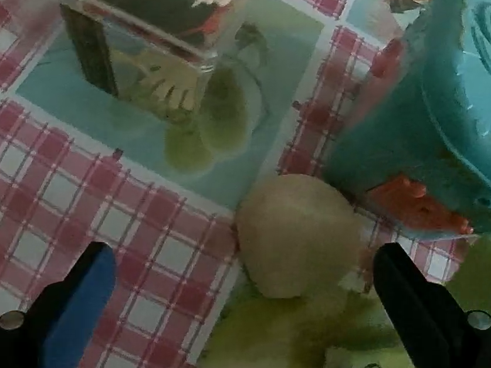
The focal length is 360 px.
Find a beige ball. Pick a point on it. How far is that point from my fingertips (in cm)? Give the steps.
Where the fingertips would meet: at (241, 243), depth ≈ 13.1 cm
Beige ball: at (297, 229), depth ≈ 13.2 cm
Ahead = object depth − fingertip depth = 13.2 − 13.1 = 0.1 cm
Right of the fingertips ≈ 2.1 cm
Down from the fingertips ≈ -0.5 cm
Total distance = √(ahead² + right² + down²) = √(0.1² + 2.1² + (-0.5)²) = 2.2 cm
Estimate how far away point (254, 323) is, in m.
0.134
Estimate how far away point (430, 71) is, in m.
0.087
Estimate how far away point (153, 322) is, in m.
0.126
